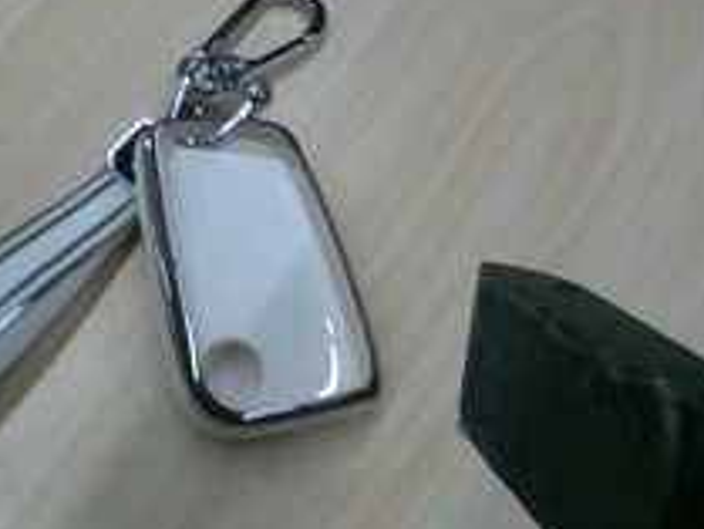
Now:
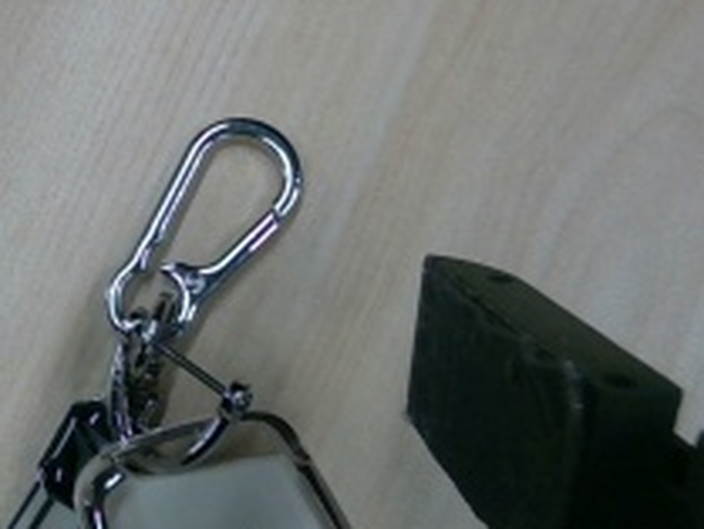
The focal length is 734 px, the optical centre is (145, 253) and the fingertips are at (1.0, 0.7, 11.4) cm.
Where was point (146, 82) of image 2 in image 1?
out of view
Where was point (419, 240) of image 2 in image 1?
[406, 77]
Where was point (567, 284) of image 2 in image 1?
[510, 117]
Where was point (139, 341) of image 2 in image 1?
[198, 84]
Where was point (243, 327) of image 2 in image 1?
[271, 106]
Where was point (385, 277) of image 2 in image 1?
[377, 96]
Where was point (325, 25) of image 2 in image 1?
out of view
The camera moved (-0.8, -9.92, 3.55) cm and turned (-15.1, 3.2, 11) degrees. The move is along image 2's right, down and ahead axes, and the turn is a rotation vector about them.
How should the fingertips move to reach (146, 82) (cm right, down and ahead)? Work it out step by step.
Match in image 1: out of view, so can't triangulate
Estimated depth ≈ 13.9 cm
Right of the camera = (x − centre x) × depth ÷ focal length = (146 − 145) × 13.9 ÷ 734 = 0.0 cm
Down from the camera = (y − centre y) × depth ÷ focal length = (82 − 253) × 13.9 ÷ 734 = -3.2 cm
From the fingertips = (right, down, depth) − fingertips = (0.0, -3.2, 13.9) − (1.0, 0.7, 11.4) = (-1.0, -3.9, 2.5) cm
Would the fingertips close on that exact spot? no
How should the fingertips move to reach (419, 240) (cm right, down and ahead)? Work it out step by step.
Match in image 1: (406, 77)
Lens distortion: small
Corrected for the turn = (406, 77) rotated by (15.1, -3.2, -11) degrees = (326, -190)
Disparity in y = -190 − 240 = -430 px
Pixels from centre = -190 − 253 = -443 px
Depth = (focal length × move down − pixels from centre × move ahead) ÷ disparity = (734 × (-9.92) − (-443) × 3.55) ÷ (-430) = (-7281.28 − (-1572.65)) ÷ (-430) = -5708.63 ÷ (-430) = 13.3 cm
Right of the camera = (x − centre x) × depth ÷ focal length = (419 − 145) × 13.3 ÷ 734 = 5.0 cm
Down from the camera = (y − centre y) × depth ÷ focal length = (240 − 253) × 13.3 ÷ 734 = -0.2 cm
From the fingertips = (right, down, depth) − fingertips = (5.0, -0.2, 13.3) − (1.0, 0.7, 11.4) = (4.0, -0.9, 1.9) cm
Would the fingertips close on that exact spot? no
